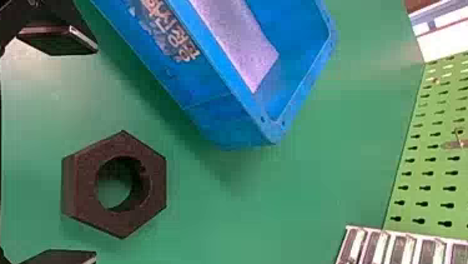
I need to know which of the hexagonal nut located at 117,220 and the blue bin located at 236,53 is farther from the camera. blue bin
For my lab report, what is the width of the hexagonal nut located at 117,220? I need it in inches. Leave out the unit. 3.5
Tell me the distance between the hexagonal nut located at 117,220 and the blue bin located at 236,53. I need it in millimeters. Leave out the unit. 284
